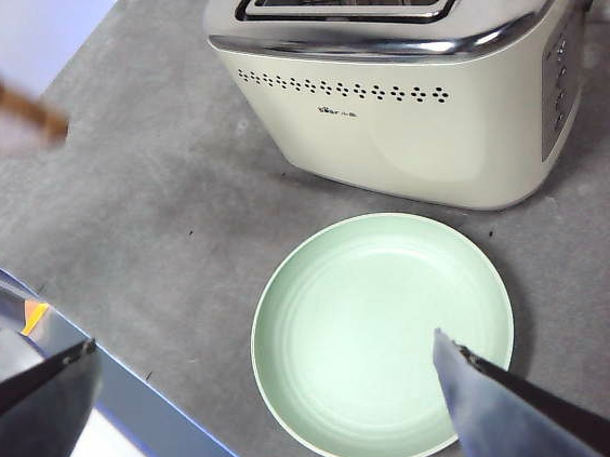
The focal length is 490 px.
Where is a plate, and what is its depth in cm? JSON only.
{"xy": [383, 336], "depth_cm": 38.6}
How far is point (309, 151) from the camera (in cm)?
43.5
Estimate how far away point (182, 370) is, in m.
0.452
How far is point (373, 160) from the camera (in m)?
0.390
